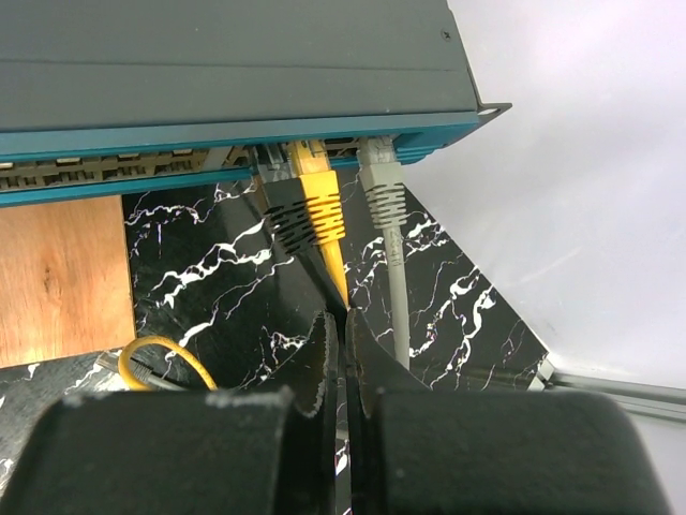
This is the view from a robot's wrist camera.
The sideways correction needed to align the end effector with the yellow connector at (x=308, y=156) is 0.01 m left.
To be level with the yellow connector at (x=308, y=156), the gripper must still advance 0.03 m.
